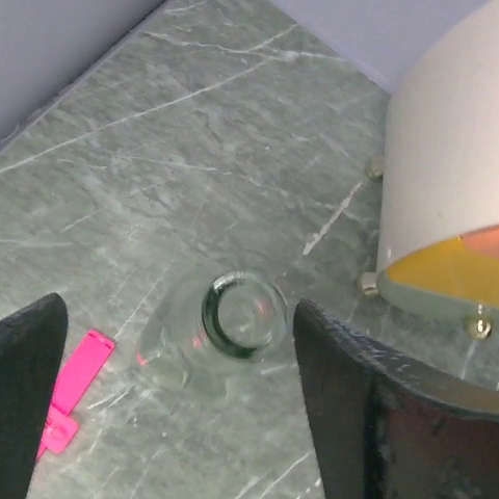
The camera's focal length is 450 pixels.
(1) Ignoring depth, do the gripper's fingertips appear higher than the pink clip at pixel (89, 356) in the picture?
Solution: yes
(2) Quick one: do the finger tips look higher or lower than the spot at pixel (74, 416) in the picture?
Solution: higher
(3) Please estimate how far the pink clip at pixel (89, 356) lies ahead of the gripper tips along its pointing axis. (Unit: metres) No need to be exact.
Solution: 0.09 metres
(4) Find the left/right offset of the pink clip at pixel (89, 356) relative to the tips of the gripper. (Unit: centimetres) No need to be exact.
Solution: left 8 centimetres
